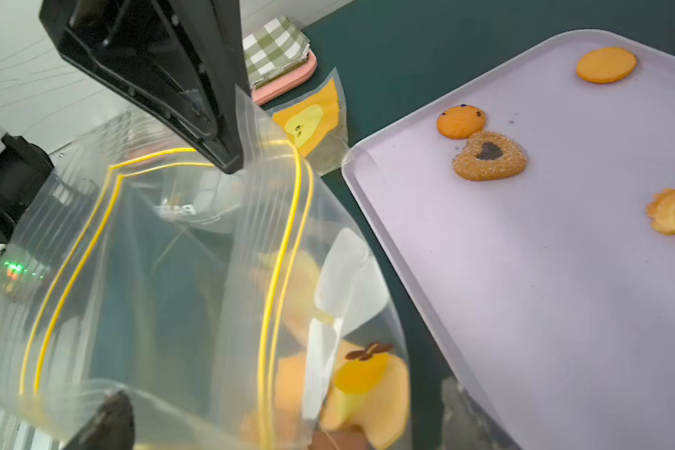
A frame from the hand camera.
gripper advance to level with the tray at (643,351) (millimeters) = 95
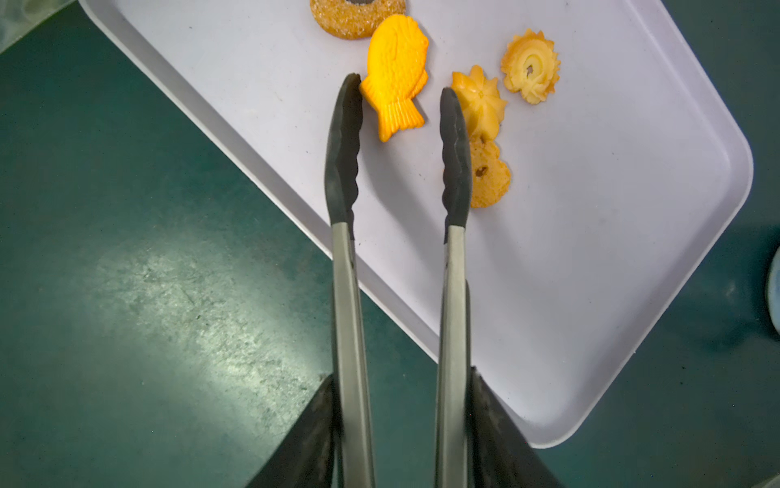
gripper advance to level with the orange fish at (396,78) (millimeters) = 114
